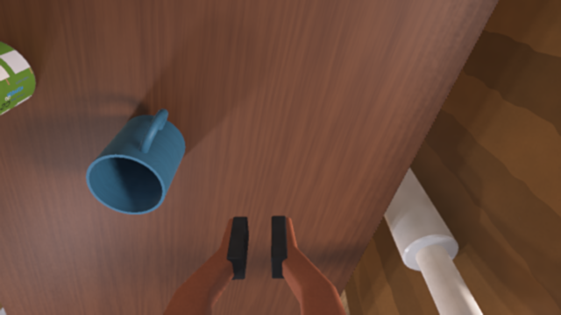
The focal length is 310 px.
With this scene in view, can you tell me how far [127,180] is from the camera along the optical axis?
39.6 cm

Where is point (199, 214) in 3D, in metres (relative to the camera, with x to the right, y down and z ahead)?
(-0.126, 0.089, 0.490)

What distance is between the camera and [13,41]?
0.345m

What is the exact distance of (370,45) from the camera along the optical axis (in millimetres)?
354

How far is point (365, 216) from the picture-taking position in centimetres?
49.8

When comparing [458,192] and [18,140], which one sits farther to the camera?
[458,192]

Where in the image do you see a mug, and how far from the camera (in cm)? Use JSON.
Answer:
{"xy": [131, 177], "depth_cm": 40.4}

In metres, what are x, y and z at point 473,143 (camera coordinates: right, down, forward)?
(0.342, -0.024, 0.557)

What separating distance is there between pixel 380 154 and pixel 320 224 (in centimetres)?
15.2

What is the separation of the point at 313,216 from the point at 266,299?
0.234 meters

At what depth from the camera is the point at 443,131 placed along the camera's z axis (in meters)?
0.645

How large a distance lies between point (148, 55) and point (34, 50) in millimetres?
125

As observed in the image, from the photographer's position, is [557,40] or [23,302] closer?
[557,40]

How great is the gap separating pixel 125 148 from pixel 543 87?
0.551 metres

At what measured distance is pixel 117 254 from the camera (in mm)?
536

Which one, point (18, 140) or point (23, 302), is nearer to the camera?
point (18, 140)

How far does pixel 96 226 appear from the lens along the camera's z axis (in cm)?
49.9

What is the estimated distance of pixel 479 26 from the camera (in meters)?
0.345
